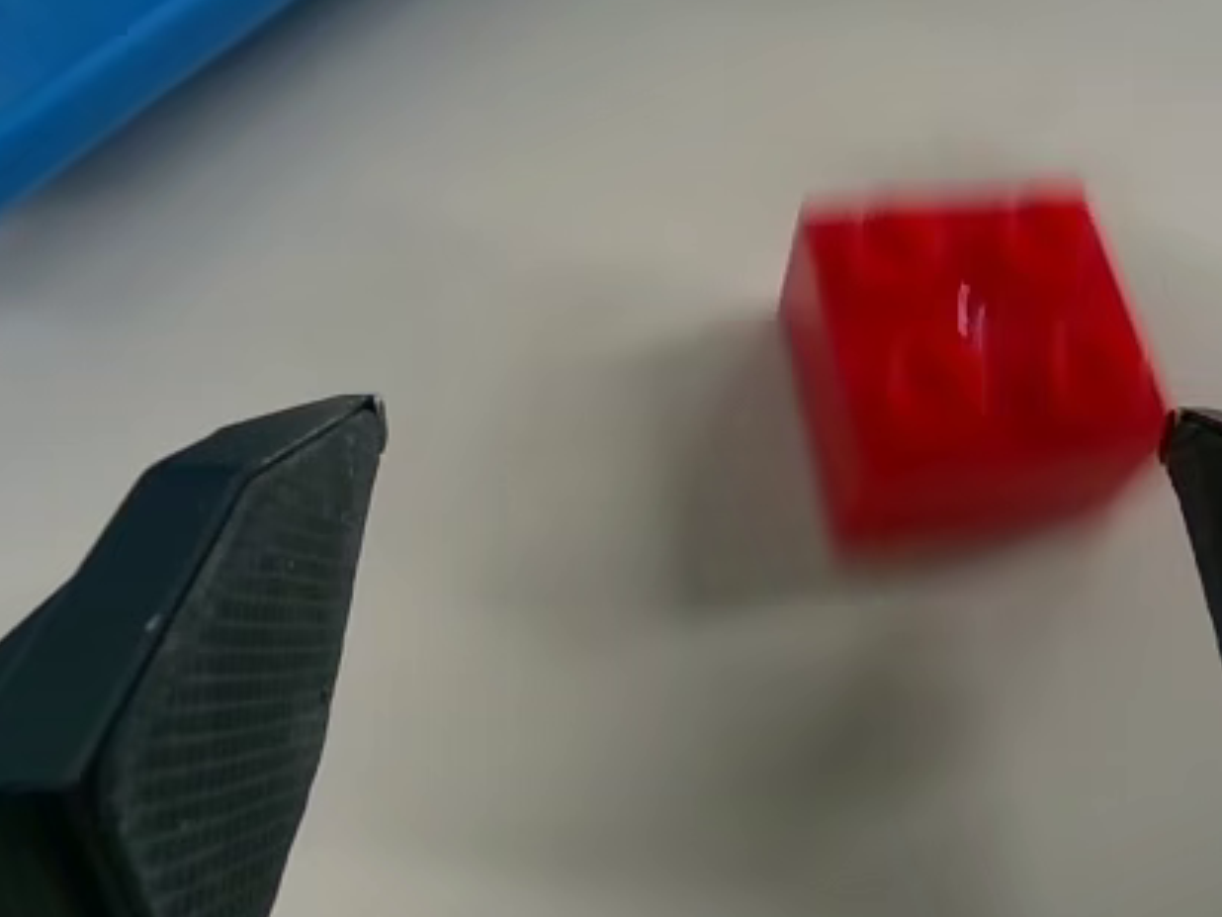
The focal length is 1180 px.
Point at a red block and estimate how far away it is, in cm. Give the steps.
Pixel: (971, 357)
Edges: (936, 201), (1013, 537)
Apparent span = √((1013 - 936)² + (537 - 201)²) = 345 px
Real span ≈ 3.7 cm
Depth = focal length · real span / apparent span = 1180 · 3.7 / 345 = 12.7 cm
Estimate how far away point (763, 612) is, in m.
0.123
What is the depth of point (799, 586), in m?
0.125
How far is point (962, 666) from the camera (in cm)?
11.9
